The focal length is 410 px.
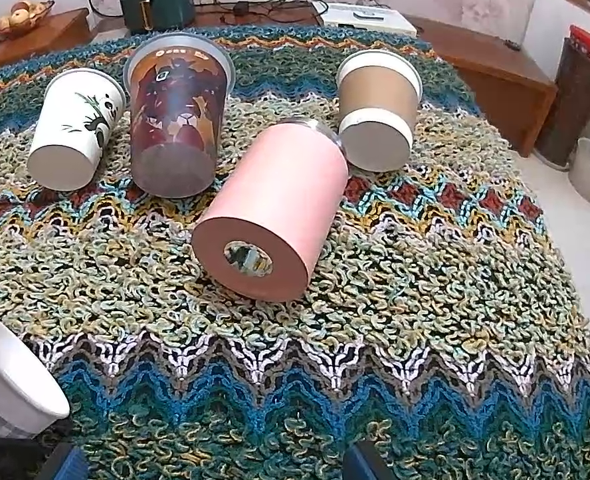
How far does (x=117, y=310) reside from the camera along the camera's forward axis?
0.22 m

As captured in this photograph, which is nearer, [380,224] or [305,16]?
[380,224]

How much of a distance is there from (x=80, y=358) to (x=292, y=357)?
0.394 ft

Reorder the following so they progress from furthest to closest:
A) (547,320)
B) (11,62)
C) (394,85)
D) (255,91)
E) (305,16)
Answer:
(305,16)
(11,62)
(255,91)
(394,85)
(547,320)

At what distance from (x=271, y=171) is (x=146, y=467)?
162 millimetres

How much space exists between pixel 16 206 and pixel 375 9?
145.7 cm

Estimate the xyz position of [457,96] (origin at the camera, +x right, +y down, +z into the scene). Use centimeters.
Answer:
(18.2, -16.5, 41.3)

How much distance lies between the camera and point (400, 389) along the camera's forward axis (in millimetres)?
205

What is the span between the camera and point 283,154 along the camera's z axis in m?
0.22

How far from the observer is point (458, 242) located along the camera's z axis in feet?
0.89

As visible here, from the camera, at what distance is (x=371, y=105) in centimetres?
28.0

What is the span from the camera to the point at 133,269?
23.7cm

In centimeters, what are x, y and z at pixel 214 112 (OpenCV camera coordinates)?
(-5.1, -9.0, 27.1)

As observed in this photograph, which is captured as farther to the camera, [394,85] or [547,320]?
[394,85]

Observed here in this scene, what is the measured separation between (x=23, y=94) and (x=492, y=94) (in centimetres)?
145.9

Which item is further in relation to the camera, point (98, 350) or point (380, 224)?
point (380, 224)

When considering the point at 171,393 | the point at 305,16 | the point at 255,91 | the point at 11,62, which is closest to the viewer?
the point at 171,393

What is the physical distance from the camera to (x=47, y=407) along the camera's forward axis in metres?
0.14

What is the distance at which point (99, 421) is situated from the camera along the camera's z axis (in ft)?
0.59

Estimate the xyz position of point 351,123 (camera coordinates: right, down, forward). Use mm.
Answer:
(41, -81, 277)

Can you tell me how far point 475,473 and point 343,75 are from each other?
11.34 inches

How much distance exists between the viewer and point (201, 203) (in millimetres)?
279

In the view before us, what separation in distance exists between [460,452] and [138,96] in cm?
29.7
